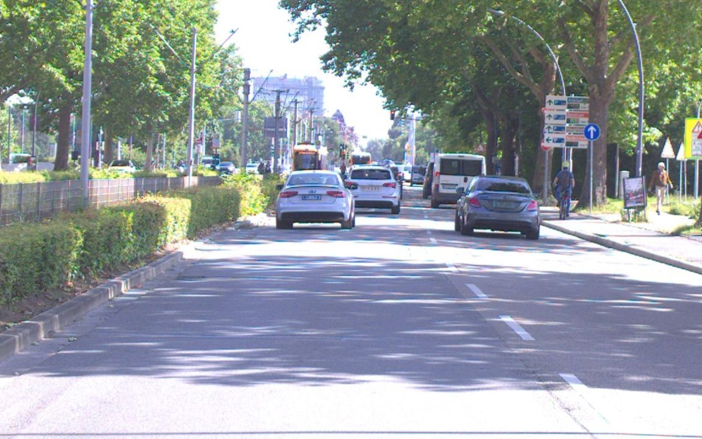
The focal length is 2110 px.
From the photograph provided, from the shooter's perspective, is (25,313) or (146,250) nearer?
(25,313)

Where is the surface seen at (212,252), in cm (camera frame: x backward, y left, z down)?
(-3640, 239, 56)

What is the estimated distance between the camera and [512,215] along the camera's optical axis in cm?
4764

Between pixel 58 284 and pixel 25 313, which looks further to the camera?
pixel 58 284

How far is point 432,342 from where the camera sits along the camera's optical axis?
18902 mm

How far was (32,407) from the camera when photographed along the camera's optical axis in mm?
13514

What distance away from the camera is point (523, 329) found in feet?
67.5

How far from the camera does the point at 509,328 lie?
20.6 metres

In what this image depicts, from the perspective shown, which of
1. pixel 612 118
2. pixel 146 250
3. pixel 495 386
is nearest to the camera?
pixel 495 386

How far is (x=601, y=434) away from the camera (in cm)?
1261

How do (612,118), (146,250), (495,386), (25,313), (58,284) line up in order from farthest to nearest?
(612,118) > (146,250) > (58,284) > (25,313) > (495,386)

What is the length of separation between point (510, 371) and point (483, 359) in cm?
92

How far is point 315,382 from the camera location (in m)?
15.1

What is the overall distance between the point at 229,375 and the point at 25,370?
1.60 m

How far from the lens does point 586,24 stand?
79.1 metres

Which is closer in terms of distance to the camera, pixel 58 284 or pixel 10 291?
pixel 10 291

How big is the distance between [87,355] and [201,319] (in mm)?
3956

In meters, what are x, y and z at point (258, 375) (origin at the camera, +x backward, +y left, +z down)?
(-15.64, 0.68, 1.15)

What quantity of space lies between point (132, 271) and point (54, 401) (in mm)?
13012

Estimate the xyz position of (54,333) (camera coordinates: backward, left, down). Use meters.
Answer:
(-17.72, 2.49, 0.95)

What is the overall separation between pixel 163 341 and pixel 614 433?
7.00 metres

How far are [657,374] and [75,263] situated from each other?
7.01 metres

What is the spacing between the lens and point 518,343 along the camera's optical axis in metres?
19.0
